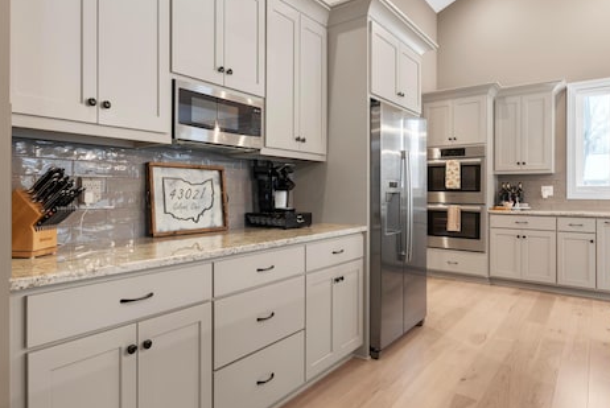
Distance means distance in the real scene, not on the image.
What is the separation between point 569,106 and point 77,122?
18.3 ft

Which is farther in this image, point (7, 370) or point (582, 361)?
point (582, 361)

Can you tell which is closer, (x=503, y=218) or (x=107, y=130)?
(x=107, y=130)

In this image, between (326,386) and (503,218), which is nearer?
(326,386)

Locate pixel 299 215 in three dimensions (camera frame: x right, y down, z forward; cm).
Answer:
(-4, 8, 273)

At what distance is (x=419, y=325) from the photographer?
12.1 feet

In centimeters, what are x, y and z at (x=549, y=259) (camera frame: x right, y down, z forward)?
(279, 62, 485)

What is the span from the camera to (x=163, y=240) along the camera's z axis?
6.87 feet

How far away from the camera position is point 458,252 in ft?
17.5

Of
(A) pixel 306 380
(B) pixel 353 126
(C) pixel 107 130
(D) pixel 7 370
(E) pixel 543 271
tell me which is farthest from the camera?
(E) pixel 543 271

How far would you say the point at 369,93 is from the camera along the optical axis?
2.91 m

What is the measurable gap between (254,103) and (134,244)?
3.54ft

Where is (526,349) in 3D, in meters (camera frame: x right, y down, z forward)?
(1.67, 1.09, 3.23)

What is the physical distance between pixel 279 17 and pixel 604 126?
14.8 feet

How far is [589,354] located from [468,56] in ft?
14.3

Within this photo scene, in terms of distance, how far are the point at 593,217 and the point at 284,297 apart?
402 centimetres

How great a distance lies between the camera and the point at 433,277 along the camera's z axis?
18.3 feet

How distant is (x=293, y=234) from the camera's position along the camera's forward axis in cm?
241

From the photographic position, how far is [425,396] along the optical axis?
248cm

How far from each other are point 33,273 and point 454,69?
6218 millimetres

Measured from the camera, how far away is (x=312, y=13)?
9.47 feet

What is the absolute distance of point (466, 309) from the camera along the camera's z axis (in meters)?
4.22

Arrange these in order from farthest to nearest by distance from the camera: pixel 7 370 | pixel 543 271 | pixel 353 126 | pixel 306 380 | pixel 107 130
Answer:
1. pixel 543 271
2. pixel 353 126
3. pixel 306 380
4. pixel 107 130
5. pixel 7 370
